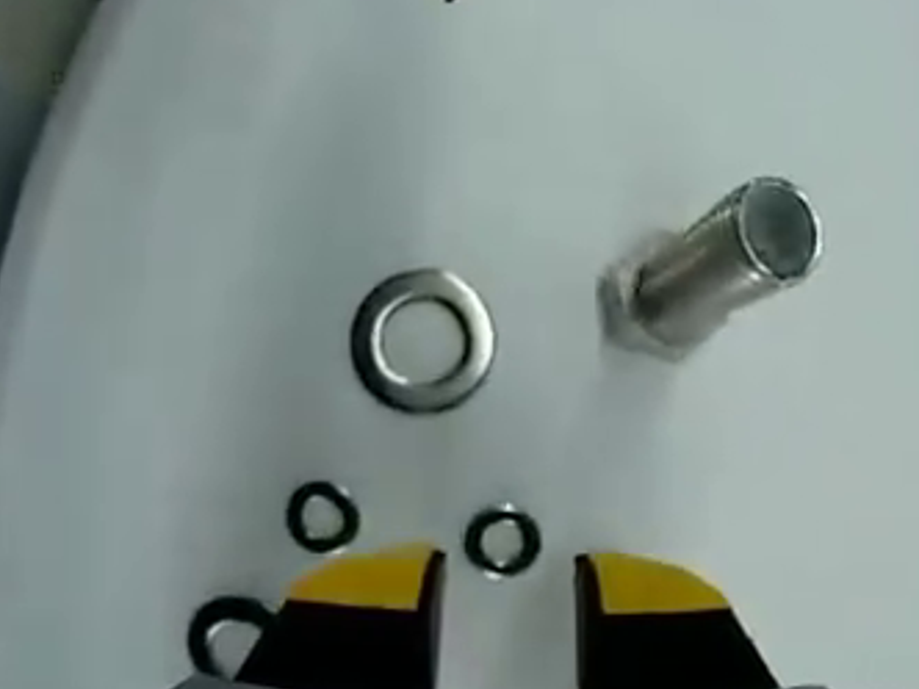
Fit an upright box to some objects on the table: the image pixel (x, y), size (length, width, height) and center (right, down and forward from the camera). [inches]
- silver metal bolt: [762, 236], [0.9, 0.9, 2.6], [1.8, -0.5, 4.5] in

